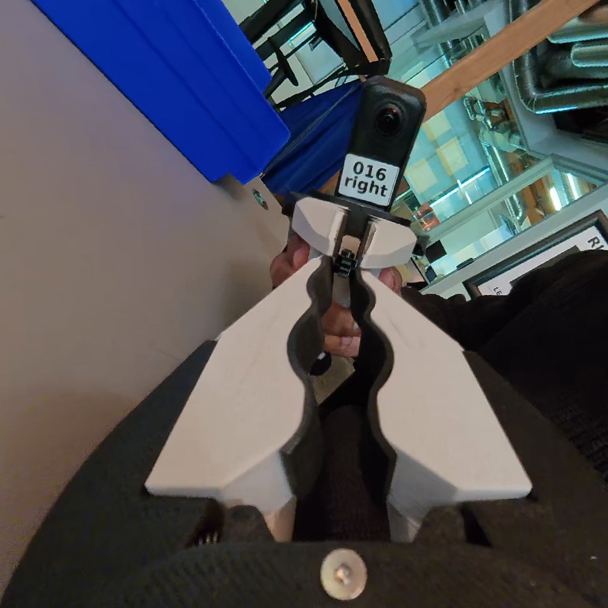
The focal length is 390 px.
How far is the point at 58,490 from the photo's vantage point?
149 millimetres

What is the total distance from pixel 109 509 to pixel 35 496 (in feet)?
0.34

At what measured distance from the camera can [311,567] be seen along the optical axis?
0.165ft

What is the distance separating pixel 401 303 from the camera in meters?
0.11

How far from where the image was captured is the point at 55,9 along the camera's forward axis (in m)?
0.33

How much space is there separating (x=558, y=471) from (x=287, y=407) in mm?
51

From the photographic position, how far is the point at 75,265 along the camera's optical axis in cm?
21.5

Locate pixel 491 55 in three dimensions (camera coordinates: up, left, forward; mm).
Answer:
(1628, -1255, 2439)

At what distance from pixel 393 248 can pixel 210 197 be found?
28.6 centimetres

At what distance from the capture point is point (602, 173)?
2.81 meters

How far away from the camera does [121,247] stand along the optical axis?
0.25m

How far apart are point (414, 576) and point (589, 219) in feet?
3.02

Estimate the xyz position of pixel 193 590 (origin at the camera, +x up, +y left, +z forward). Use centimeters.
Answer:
(-3.6, 1.3, 5.0)

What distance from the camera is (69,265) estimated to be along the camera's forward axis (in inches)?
8.35

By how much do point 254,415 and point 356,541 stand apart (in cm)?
16.3

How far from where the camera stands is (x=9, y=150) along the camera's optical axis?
0.729ft

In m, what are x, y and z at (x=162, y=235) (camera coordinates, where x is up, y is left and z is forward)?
(0.049, 0.099, 0.298)

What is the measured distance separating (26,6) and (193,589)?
41.1cm
